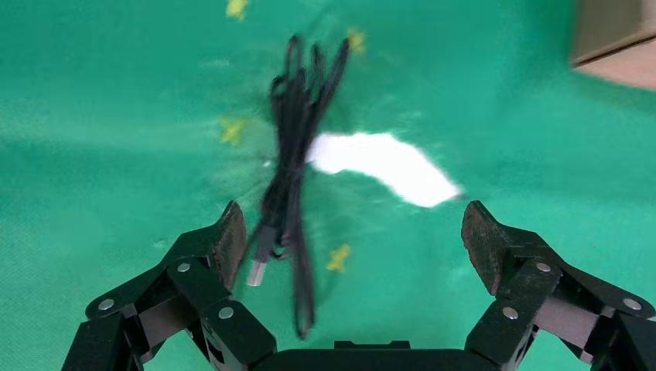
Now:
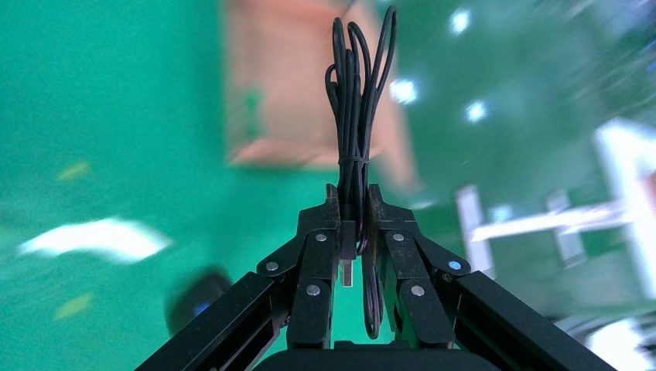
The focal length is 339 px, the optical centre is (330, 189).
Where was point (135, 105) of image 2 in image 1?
out of view
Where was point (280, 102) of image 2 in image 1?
out of view
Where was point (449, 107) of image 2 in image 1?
out of view
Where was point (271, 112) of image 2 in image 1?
out of view
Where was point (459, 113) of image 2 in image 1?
out of view
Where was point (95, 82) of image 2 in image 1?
out of view
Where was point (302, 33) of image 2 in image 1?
out of view
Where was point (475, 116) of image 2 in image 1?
out of view
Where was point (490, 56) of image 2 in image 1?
out of view
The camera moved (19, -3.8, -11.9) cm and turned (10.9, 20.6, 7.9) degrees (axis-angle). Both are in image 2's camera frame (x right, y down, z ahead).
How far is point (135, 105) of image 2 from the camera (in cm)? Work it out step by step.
Same point in image 1: out of view, so can't triangulate
Depth by eye ≈ 37.9 cm
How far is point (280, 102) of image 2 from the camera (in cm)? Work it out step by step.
Same point in image 1: out of view, so can't triangulate
Depth by eye ≈ 48.3 cm
